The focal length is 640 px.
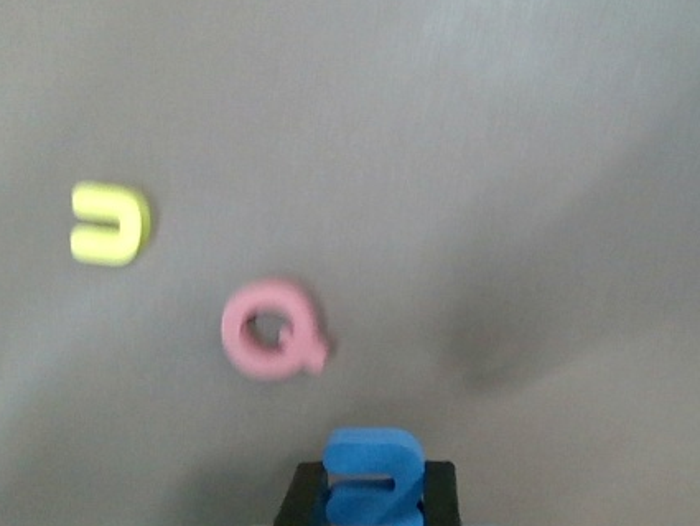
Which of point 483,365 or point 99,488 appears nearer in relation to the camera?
point 483,365

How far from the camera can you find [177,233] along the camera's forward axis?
0.758ft

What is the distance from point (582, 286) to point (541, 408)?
1.84 inches

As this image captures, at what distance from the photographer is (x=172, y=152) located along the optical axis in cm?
22.6

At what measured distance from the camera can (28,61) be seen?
8.96 inches

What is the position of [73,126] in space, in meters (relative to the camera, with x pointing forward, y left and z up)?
(0.229, 0.095, 0.047)

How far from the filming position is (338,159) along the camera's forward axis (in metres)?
0.219

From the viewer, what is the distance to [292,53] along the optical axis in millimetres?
216

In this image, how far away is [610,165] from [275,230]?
0.383 ft

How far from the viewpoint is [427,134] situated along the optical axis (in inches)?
8.43

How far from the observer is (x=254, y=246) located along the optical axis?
0.748 feet

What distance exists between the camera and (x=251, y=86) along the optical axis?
0.720ft

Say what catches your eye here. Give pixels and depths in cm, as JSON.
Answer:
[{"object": "small blue letter", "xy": [374, 505], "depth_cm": 14.9}]

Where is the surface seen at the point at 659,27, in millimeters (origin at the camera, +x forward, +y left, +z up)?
(199, -102, 78)

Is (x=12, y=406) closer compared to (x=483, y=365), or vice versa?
(x=483, y=365)

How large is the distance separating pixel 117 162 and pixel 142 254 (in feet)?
0.108

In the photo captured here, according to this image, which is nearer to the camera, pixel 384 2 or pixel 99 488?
pixel 384 2
